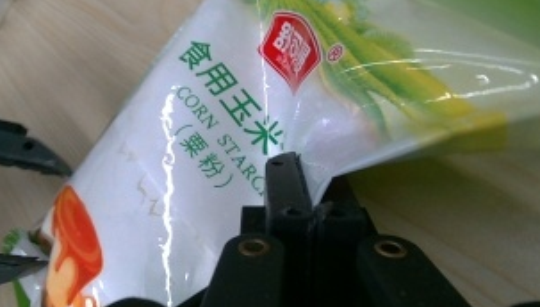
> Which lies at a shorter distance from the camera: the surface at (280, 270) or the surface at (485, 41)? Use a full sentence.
When the surface at (280, 270) and the surface at (485, 41) are compared by distance to the camera, the closer is the surface at (280, 270).
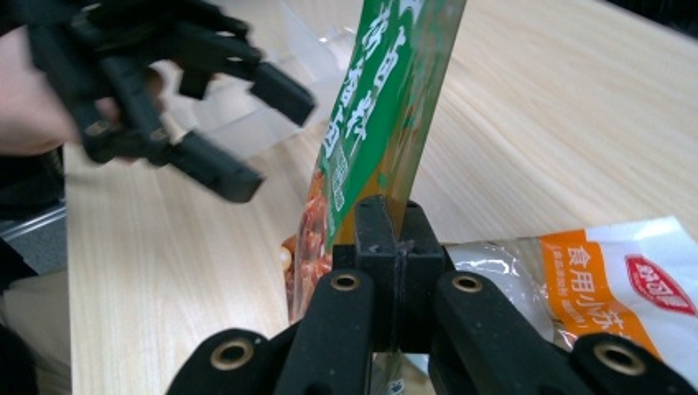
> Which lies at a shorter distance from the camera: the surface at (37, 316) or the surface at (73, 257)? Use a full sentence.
When the surface at (37, 316) and the surface at (73, 257) are compared by distance to the camera, the closer is the surface at (73, 257).
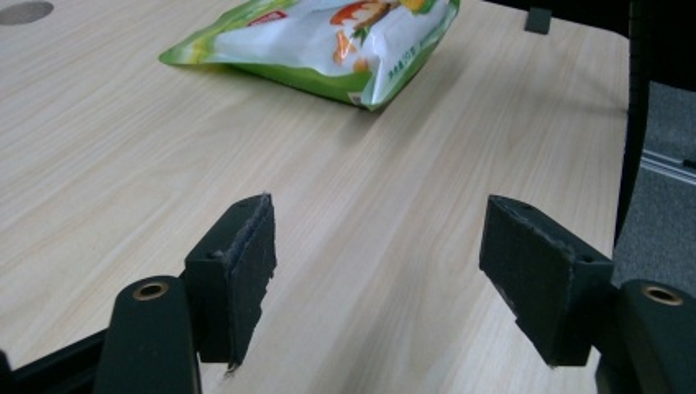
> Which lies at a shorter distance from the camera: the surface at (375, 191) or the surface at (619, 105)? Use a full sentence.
When the surface at (375, 191) and the surface at (619, 105) are compared by distance to the camera, the closer is the surface at (375, 191).
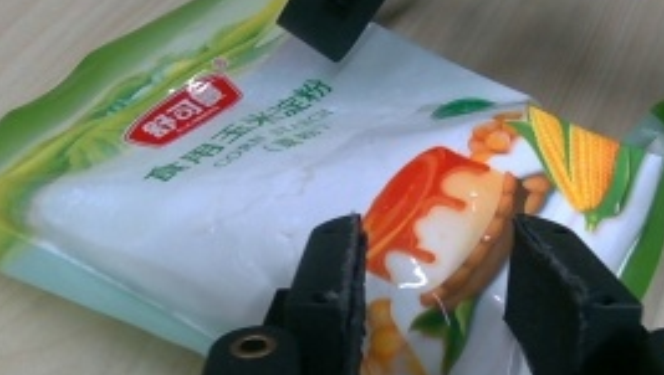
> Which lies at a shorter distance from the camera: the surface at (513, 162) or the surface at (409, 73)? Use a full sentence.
When the surface at (513, 162) and the surface at (409, 73) are compared by distance to the camera, the closer is the surface at (513, 162).
